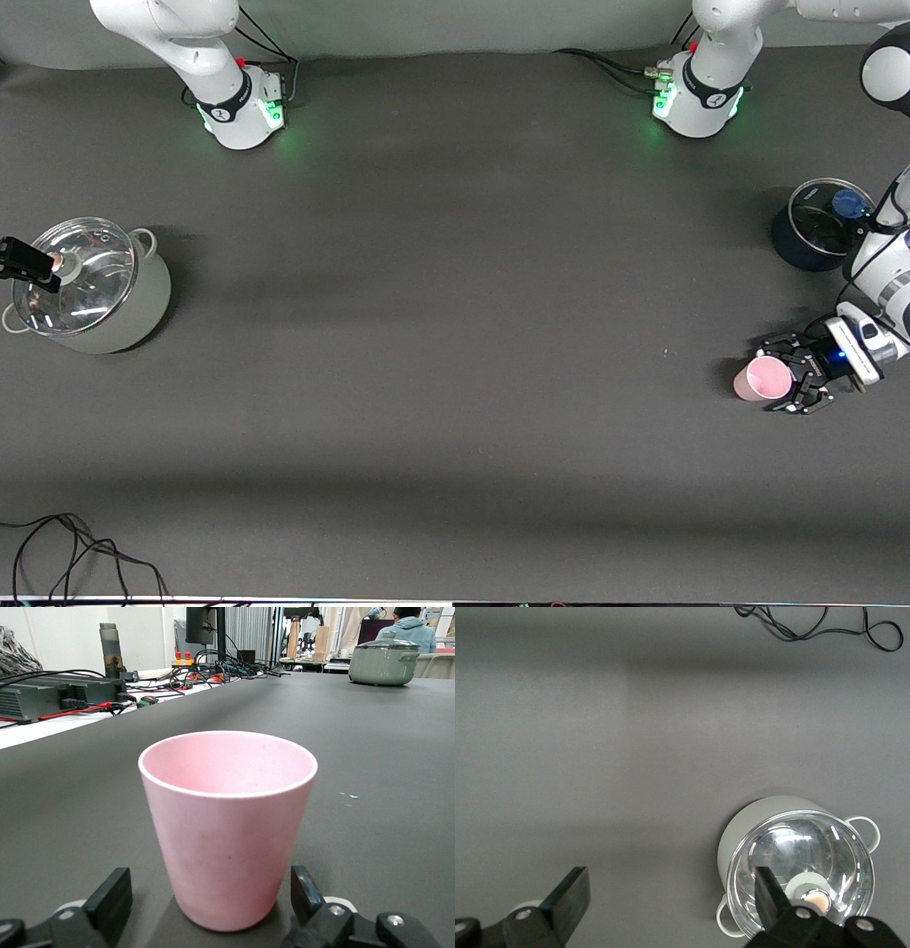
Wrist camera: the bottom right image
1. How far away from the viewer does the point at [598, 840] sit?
58.5 centimetres.
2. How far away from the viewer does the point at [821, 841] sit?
51.8 centimetres.
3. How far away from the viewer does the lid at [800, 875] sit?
41.9 centimetres.
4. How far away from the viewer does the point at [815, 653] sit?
54.3 centimetres.
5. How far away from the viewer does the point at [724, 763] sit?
56.6 centimetres.
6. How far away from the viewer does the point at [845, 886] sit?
49.7 centimetres.
